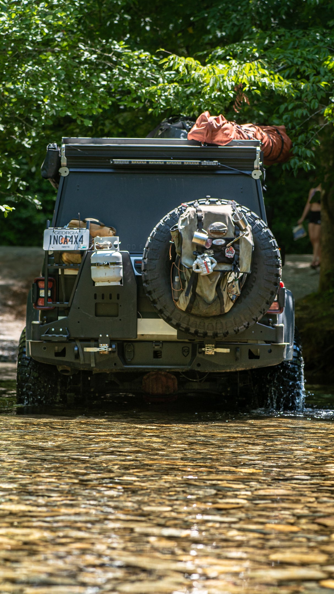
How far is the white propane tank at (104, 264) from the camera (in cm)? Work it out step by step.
Edge pixels: (105, 236), (107, 285)
Physical size ≈ 38.2 cm
Size in pixels = √((107 − 105)² + (285 − 236)²) = 49 px
Focal length ≈ 1490 px
Distance from the camera = focal length × physical size ÷ size in pixels = 1490 × 38.2 ÷ 49 = 1161.6 cm
